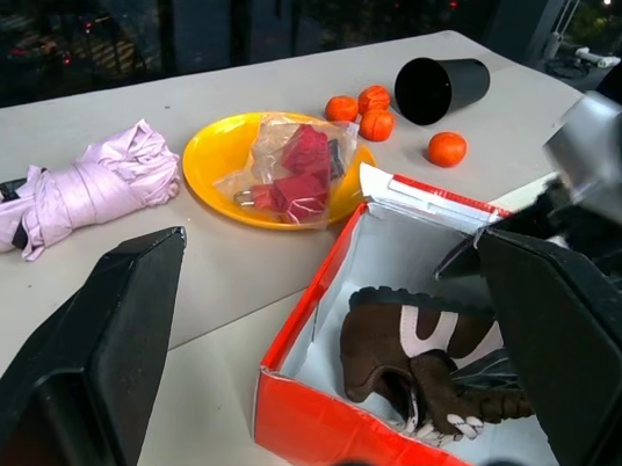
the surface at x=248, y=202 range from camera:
42.2 centimeters
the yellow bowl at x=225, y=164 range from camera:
46.9 centimeters
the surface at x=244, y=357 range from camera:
31.3 centimeters
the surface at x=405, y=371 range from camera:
26.1 centimeters
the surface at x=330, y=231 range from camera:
41.9 centimeters
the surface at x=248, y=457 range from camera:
26.5 centimeters
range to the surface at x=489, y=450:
28.3 centimeters
